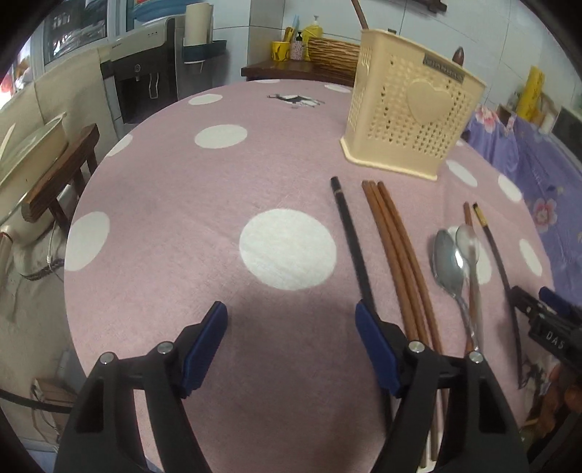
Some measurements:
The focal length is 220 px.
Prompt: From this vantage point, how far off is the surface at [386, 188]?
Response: It's roughly 21.6 cm from the lens.

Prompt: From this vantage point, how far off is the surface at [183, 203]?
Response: It's roughly 17.7 cm from the lens.

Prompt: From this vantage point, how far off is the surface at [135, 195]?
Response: It's roughly 17.9 cm from the lens.

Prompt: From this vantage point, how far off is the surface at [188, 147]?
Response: It's roughly 23.4 cm from the lens.

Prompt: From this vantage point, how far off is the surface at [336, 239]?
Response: It's roughly 16.8 cm from the lens.

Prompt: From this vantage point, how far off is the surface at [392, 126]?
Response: It's roughly 19.5 cm from the lens.

